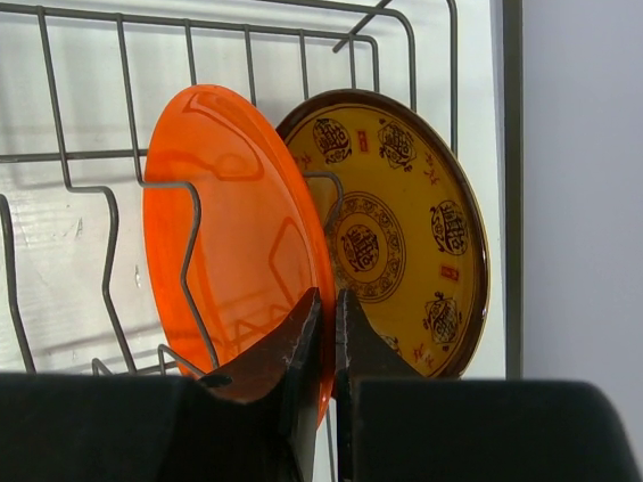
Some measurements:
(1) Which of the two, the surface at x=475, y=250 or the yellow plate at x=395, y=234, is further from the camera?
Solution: the yellow plate at x=395, y=234
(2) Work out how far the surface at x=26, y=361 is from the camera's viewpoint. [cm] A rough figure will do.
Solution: roughly 21 cm
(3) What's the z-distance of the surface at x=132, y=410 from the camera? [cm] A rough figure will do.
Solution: roughly 3 cm
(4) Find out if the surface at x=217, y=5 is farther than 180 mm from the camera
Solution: yes
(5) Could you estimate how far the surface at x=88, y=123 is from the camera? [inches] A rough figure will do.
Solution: roughly 9 in
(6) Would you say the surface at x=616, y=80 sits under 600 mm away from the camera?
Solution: yes
